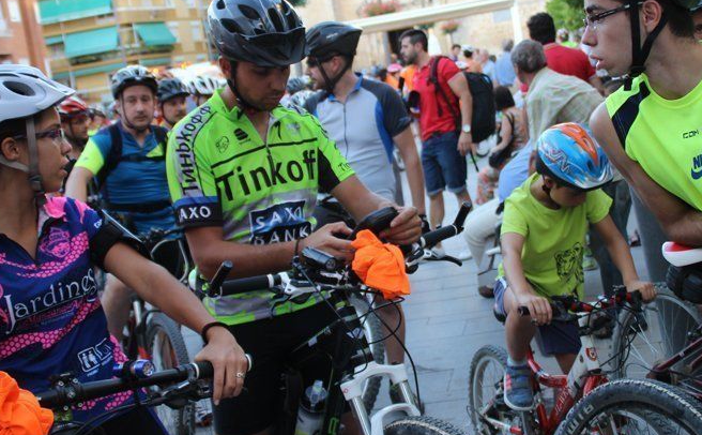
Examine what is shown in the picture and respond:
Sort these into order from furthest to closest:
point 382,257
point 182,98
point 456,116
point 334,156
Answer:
point 456,116, point 182,98, point 334,156, point 382,257

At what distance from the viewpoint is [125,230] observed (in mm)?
3248

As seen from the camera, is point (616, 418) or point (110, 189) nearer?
point (616, 418)

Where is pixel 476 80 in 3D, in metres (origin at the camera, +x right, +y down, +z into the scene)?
(1.43, -1.56, 11.44)

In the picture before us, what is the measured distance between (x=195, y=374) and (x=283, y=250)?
76 cm

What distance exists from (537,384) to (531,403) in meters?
0.10

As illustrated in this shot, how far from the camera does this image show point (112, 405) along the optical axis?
122 inches

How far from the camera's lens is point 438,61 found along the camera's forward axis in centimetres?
1115

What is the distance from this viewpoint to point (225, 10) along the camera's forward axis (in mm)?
3419

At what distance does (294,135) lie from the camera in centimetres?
363

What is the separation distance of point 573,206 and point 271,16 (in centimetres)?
180

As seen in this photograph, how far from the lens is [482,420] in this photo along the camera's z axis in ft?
15.9

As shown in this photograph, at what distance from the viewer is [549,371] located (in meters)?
6.17

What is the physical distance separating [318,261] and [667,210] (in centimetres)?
107

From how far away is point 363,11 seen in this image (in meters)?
63.9

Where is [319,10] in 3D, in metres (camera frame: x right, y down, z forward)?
(-2.06, -13.54, 65.84)

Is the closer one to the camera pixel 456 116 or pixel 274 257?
pixel 274 257

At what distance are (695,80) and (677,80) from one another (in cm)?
5

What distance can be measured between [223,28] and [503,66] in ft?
50.1

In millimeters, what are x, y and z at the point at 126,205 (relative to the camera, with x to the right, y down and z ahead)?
(-1552, -85, 7013)

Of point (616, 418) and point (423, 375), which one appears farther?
point (423, 375)

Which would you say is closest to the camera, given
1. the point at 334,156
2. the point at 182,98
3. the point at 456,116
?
the point at 334,156

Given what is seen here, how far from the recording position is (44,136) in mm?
3078
